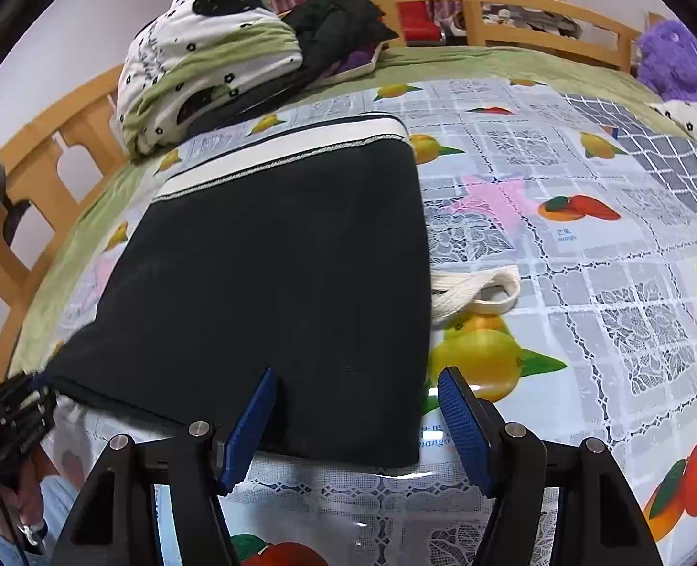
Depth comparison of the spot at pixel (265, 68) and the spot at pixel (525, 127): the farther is the spot at pixel (265, 68).
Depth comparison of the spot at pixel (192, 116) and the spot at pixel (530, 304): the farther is the spot at pixel (192, 116).
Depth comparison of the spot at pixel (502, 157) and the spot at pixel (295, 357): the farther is the spot at pixel (502, 157).
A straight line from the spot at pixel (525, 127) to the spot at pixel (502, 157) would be 4.0 inches long.
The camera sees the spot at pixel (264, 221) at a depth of 7.4 inches.
